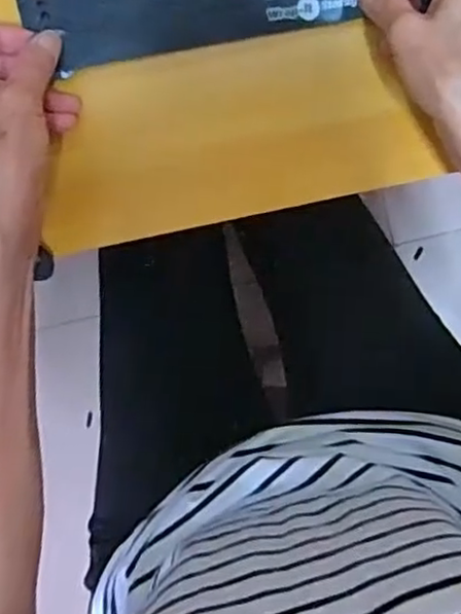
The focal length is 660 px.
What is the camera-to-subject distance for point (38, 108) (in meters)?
0.339

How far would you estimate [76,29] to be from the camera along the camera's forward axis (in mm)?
377

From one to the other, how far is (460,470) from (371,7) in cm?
29.4

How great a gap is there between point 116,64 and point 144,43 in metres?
0.020

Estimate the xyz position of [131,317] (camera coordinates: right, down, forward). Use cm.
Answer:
(-7.2, 0.5, 51.4)

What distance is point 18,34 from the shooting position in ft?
1.205

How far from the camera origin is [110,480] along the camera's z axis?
0.526m

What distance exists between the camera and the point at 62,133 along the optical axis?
379 mm

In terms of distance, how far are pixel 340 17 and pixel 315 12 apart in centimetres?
1.5

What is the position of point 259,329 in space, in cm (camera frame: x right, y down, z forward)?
(2.5, 1.6, 54.3)

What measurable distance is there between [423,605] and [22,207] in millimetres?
244

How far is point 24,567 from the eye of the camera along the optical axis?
351 mm

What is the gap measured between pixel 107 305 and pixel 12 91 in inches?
8.05

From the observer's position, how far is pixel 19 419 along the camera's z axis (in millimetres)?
349

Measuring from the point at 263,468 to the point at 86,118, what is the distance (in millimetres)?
234

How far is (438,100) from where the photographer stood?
0.977 feet

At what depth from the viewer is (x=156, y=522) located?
0.442 m

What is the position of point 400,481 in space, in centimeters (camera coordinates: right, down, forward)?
(9.4, 9.4, 37.1)
